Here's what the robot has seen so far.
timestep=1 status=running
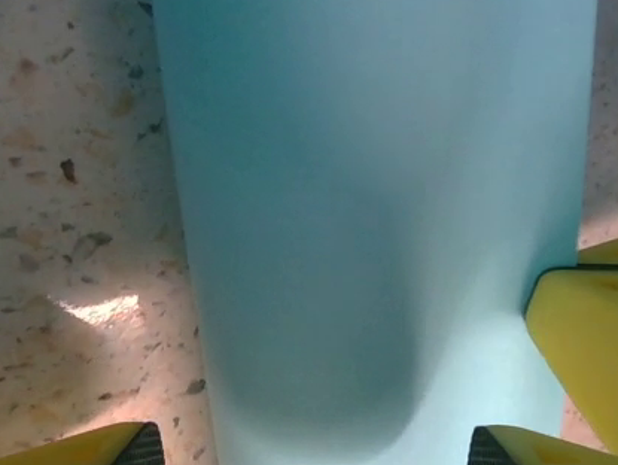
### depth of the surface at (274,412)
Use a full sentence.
From the lens, the surface at (274,412) is about 10.7 cm away.

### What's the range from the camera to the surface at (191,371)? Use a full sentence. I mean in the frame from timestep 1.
The surface at (191,371) appears at a camera distance of 10.8 cm.

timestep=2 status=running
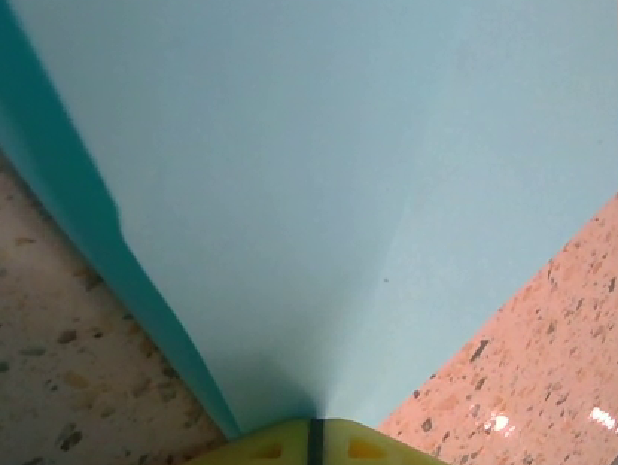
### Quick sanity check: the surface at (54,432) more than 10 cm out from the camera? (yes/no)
No.

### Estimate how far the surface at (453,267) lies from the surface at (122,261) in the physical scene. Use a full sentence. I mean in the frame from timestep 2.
The Euclidean distance from the surface at (122,261) to the surface at (453,267) measures 5.9 cm.

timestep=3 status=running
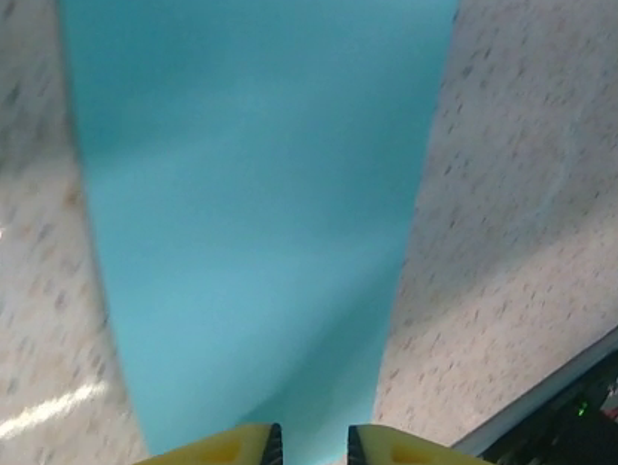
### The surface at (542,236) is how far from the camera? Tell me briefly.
The scene depth at the surface at (542,236) is 28.2 cm.

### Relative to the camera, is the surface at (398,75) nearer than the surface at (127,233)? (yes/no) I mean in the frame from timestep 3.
No.

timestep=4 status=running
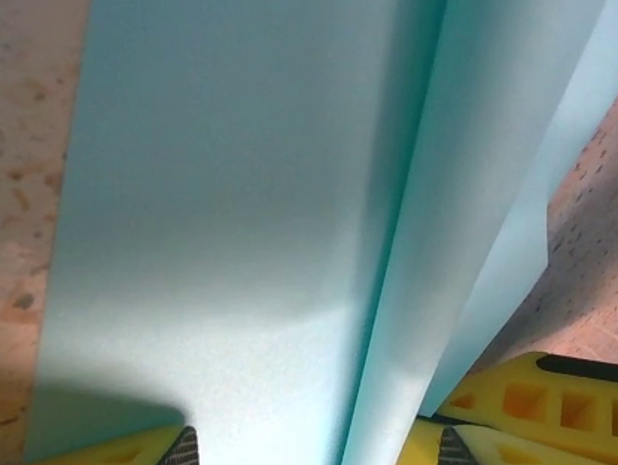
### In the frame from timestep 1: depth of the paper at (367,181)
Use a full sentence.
Seen from the camera, the paper at (367,181) lies at a depth of 9.4 cm.

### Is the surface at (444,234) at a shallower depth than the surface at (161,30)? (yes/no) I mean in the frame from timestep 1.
No.

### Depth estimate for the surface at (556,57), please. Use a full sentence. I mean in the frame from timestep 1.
Along the camera's viewing axis, the surface at (556,57) is 10.8 cm out.

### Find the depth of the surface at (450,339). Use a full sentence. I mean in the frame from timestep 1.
The estimated depth of the surface at (450,339) from the camera is 11.6 cm.

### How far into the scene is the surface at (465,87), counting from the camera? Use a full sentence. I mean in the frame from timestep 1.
The z-distance from the camera to the surface at (465,87) is 9.8 cm.

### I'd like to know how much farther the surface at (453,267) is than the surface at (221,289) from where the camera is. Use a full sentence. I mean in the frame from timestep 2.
The camera's distance to the surface at (453,267) is greater than its distance to the surface at (221,289) by 2.8 cm.

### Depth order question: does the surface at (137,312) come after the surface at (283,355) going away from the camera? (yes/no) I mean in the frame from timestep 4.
No.

